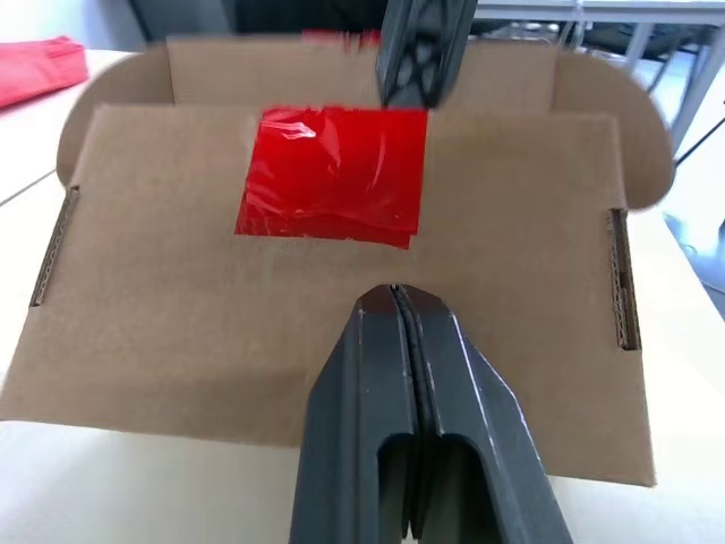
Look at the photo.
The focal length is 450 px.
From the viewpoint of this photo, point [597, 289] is 10.1 centimeters away.
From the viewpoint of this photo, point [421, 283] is 10.3 centimeters away.
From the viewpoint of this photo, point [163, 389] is 9.9 centimeters away.
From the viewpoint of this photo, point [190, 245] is 11.2 centimeters away.
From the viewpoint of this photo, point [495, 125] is 11.6 centimeters away.
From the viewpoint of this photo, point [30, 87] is 42.5 centimeters away.
